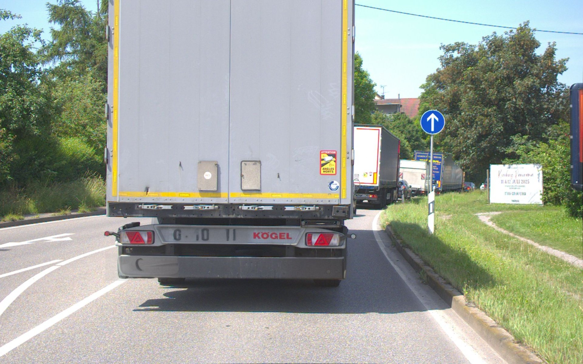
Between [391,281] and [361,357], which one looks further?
[391,281]

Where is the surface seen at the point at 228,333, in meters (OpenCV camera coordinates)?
(-0.58, 1.47, 9.93)

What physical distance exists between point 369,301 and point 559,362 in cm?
513

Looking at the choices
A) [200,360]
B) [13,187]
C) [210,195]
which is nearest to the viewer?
[200,360]

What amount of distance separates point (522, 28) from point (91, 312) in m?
42.3

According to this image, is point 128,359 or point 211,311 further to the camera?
point 211,311

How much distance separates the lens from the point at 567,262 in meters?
20.4

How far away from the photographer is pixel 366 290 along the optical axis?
1319 centimetres

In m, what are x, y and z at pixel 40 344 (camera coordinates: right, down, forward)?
(-2.14, 1.42, 8.95)

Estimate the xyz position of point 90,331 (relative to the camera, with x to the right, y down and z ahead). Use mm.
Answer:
(-1854, 1420, 9671)

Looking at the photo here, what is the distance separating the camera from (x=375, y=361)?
325 inches

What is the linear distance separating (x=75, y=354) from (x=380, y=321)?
331 centimetres

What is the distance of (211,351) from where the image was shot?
8.65m

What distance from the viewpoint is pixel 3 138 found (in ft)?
95.6

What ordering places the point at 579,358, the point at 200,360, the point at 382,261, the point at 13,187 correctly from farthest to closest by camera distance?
the point at 13,187
the point at 382,261
the point at 200,360
the point at 579,358

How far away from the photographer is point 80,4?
55781 mm

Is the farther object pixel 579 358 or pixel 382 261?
pixel 382 261

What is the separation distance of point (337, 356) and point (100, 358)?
1914 millimetres

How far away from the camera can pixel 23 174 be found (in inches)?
1279

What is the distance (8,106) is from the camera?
102 ft

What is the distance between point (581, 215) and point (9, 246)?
2292 centimetres

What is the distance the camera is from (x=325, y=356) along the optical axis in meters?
8.49

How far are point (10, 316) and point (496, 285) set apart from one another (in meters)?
5.45
